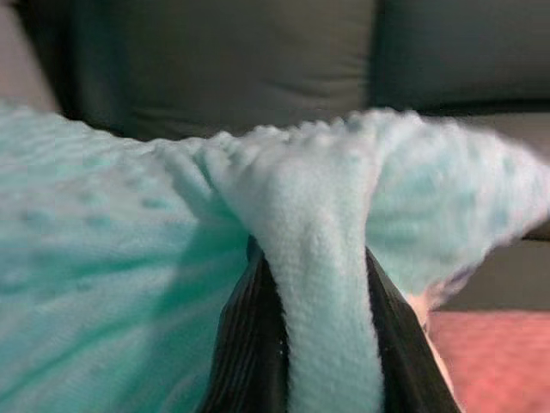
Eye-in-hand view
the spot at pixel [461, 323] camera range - 44.0 cm
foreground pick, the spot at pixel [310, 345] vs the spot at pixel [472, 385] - The spot at pixel [310, 345]
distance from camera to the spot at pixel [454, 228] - 11.9 cm
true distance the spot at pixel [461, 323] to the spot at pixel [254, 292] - 46.3 cm
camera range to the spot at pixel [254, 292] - 6.5 cm
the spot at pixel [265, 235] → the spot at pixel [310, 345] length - 2.2 cm
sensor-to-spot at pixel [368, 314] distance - 6.4 cm
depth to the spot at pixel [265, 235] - 7.0 cm
